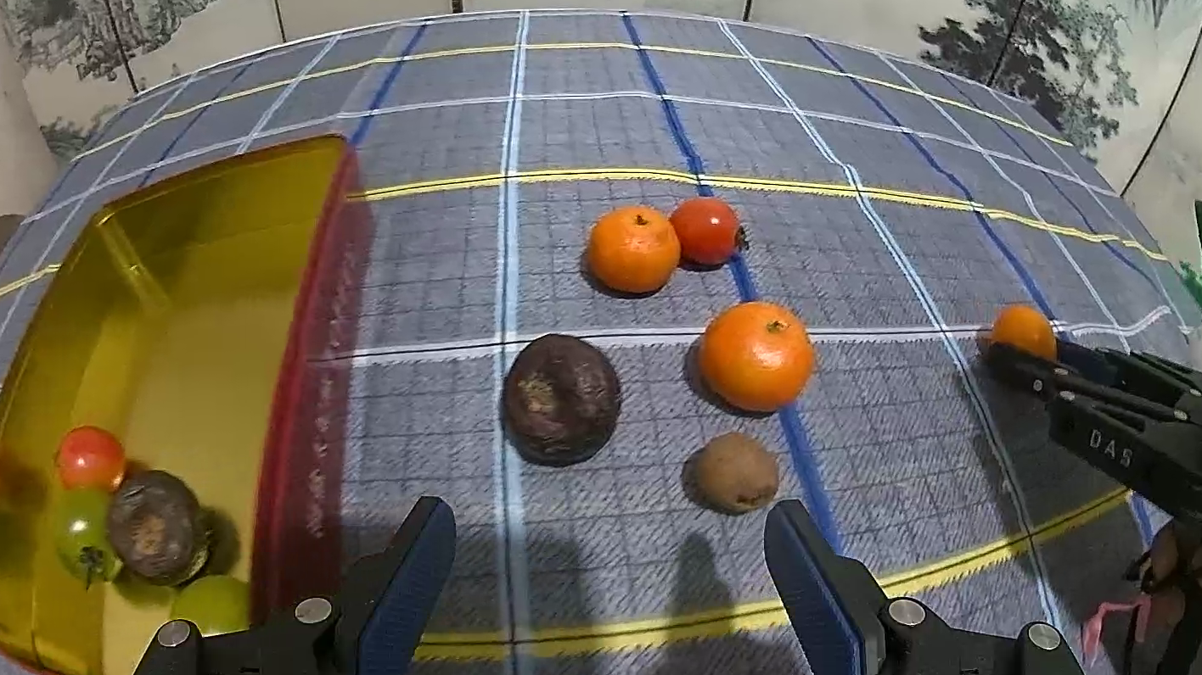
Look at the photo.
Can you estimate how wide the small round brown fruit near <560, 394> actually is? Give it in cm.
3.8 cm, roughly.

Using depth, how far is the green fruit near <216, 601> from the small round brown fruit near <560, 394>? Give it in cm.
They're about 12.5 cm apart.

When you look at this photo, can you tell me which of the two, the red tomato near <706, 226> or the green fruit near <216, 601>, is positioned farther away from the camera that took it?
The red tomato, by depth.

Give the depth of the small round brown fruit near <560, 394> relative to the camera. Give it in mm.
The small round brown fruit near <560, 394> sits about 159 mm away.

